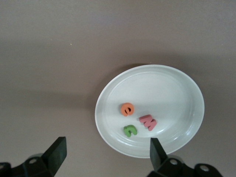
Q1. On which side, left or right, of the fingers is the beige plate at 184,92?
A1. Easy: right.

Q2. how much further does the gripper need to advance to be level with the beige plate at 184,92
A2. 97mm in the pointing direction.

